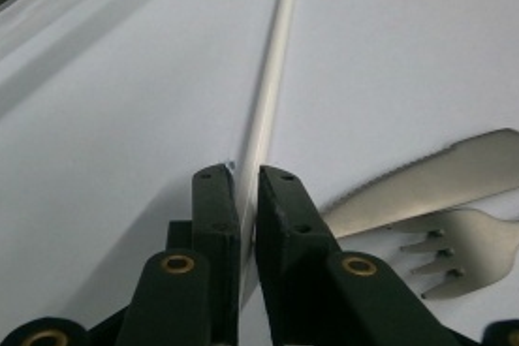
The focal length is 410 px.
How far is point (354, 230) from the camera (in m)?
0.114
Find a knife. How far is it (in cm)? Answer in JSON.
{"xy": [499, 160], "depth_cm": 14.0}
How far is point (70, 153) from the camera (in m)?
0.117
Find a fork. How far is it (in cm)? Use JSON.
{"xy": [474, 239], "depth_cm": 12.4}
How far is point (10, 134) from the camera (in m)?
0.116
